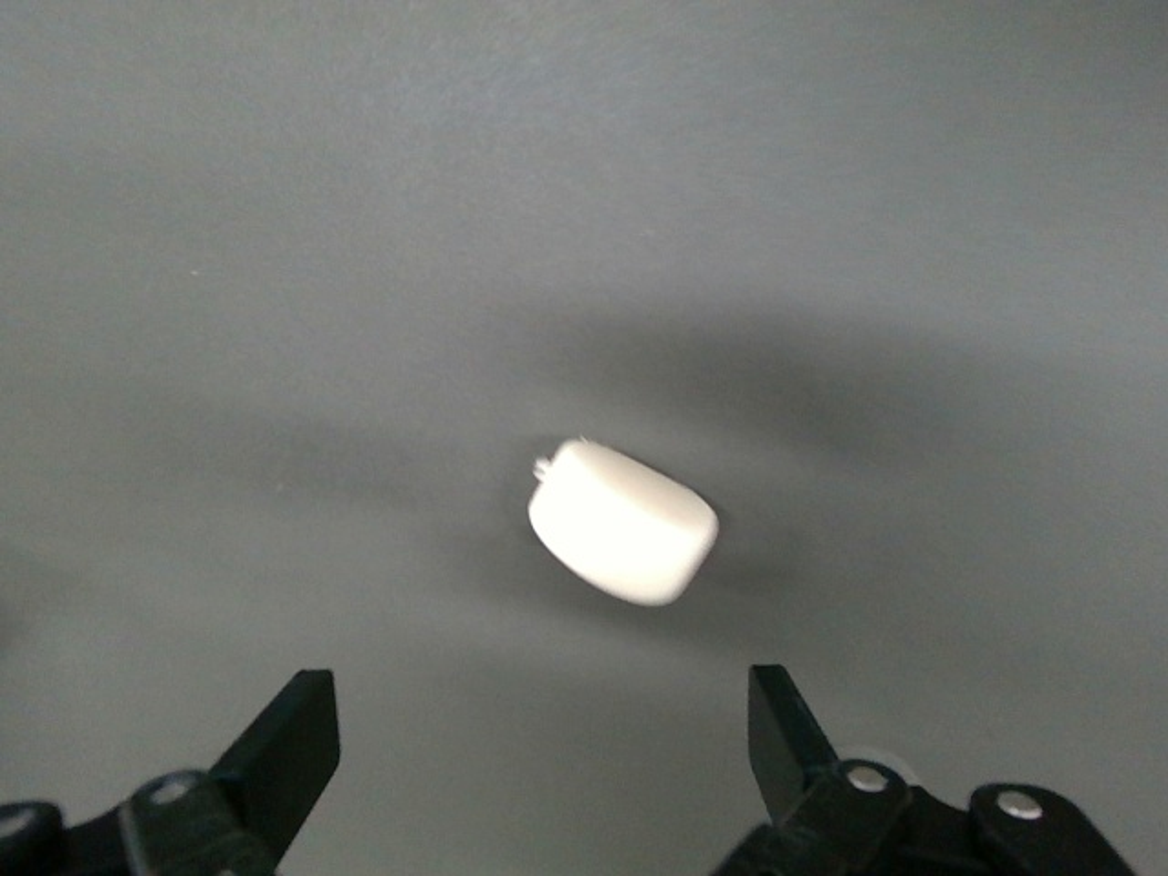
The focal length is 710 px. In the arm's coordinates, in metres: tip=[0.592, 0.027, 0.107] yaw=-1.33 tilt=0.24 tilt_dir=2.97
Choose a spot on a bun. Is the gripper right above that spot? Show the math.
Bun: at (626, 526)
Spot straight below the gripper: (585, 545)
Gap right in the picture ≈ 0.015 m
Gap up in the picture ≈ 0.007 m
Picture right, in the arm's axes = (cos(yaw), sin(yaw)) = (cos(-1.33), sin(-1.33)) = (0.238, -0.971)
Picture up, in the arm's axes = (-sin(yaw), cos(yaw)) = (0.971, 0.238)
Move = gap right × picture right + gap up × picture up = 0.015 × (0.238, -0.971) + 0.007 × (0.971, 0.238) = (0.010, -0.013) m
Goal = tip + move = (0.592, 0.027) + (0.010, -0.013) = (0.602, 0.014) m
Distance to move = √(0.010² + (-0.013)²) = 0.016 m
Lined up (within 0.02 m)? 0.016 < 0.02, so yes
